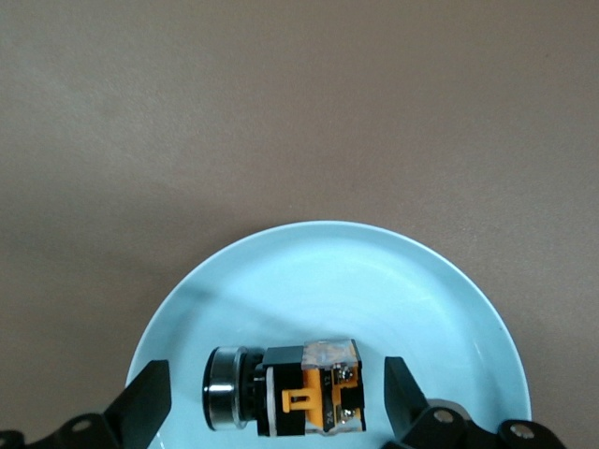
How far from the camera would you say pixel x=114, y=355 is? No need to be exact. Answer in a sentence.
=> From the viewpoint of this photo, pixel x=114, y=355 is 18 centimeters away.
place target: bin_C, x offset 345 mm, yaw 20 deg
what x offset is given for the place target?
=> The x offset for the place target is 345 mm.
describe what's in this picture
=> A black, silver and orange push-button-style electrical part lies on a light blue plate on a brown surface, between two black gripper jaws.
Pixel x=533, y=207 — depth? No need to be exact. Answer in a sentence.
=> Pixel x=533, y=207 lies at roughly 18 centimeters from the camera.
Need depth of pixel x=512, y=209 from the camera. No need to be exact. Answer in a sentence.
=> The range from the camera to pixel x=512, y=209 is 18 centimeters.
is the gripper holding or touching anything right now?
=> No, the jaws look open and empty
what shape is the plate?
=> round
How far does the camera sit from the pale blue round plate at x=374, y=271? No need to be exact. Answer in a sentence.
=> The distance between the camera and the pale blue round plate at x=374, y=271 comes out to 18 centimeters.
